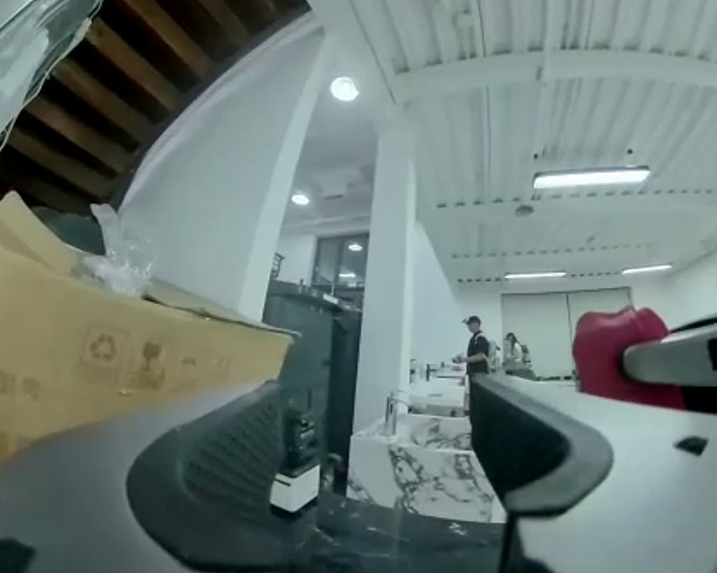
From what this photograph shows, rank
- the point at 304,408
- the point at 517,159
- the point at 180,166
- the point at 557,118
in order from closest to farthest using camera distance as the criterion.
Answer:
the point at 304,408 → the point at 180,166 → the point at 557,118 → the point at 517,159

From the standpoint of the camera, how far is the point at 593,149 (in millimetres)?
1733

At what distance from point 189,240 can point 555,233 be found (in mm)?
4365

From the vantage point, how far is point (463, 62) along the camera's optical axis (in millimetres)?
1289

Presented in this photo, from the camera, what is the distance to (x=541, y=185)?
1961 mm

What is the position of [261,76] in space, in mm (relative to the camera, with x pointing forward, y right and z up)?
(1162, -575, 1173)

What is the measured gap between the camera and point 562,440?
0.183ft

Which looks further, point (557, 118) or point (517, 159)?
point (517, 159)

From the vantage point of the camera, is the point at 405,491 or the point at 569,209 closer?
the point at 405,491

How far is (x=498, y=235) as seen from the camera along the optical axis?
359.3cm

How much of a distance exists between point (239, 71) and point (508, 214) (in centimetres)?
334.4

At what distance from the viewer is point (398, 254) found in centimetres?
148.4

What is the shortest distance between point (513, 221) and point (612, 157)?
153.4cm

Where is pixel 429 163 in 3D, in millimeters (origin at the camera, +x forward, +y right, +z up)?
(2418, 722, 1266)

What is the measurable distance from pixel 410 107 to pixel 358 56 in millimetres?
732

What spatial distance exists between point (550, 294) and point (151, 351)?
17.626 ft

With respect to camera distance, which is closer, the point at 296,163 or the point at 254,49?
the point at 296,163

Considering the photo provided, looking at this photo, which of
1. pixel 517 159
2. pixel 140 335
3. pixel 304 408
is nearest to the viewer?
pixel 140 335

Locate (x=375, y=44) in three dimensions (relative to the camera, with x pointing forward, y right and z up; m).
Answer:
(1.115, 0.078, 1.382)

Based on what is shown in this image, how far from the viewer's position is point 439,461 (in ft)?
2.22

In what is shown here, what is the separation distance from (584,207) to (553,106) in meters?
1.77

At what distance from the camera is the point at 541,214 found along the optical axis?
9.367 feet

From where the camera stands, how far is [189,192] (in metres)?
1.05
